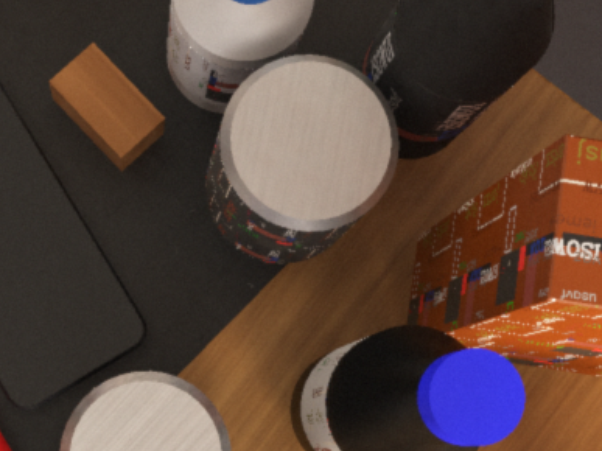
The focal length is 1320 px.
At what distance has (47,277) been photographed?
616mm

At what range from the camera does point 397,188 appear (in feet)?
2.143

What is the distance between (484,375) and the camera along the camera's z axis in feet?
1.339

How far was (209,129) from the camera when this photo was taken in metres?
0.645

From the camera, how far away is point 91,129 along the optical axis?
24.21 inches

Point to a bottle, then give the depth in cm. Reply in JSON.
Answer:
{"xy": [235, 10], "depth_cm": 53.7}

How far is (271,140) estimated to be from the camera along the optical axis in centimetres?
53.5

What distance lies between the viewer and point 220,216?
608 millimetres

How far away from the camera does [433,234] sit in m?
0.615
